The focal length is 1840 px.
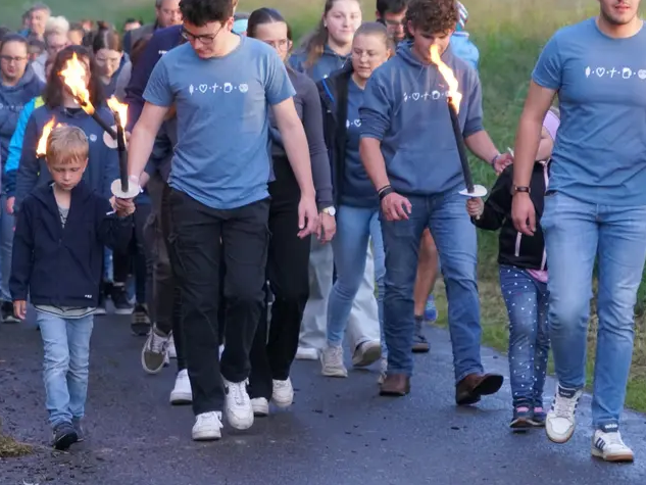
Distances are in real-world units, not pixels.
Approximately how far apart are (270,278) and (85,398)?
1.10m

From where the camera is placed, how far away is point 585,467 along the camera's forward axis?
7.83m

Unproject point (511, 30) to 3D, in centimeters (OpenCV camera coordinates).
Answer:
(217, -244, 2116)

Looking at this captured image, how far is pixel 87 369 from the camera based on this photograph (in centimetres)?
853

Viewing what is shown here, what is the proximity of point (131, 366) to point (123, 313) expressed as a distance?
2246mm

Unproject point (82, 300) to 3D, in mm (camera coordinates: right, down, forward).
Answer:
(-1108, 268, 8426)

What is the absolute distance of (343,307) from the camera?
10034mm

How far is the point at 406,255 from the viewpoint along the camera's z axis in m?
9.32

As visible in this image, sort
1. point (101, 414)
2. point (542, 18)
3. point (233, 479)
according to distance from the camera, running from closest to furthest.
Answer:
1. point (233, 479)
2. point (101, 414)
3. point (542, 18)

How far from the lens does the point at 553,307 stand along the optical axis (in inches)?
318

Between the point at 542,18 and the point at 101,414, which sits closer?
the point at 101,414

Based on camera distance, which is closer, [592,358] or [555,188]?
[555,188]

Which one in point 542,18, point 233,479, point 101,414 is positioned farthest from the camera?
point 542,18

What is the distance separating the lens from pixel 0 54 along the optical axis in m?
13.6

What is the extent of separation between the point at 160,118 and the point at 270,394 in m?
1.50

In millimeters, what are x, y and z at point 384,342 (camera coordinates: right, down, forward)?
(322, 528, 9760)

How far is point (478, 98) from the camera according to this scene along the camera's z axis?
945cm

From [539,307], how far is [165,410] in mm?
1933

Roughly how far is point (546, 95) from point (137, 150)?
1954mm

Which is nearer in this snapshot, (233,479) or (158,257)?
(233,479)

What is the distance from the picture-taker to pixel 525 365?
8.73 metres

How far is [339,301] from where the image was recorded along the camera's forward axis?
32.9ft

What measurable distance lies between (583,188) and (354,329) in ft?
8.96
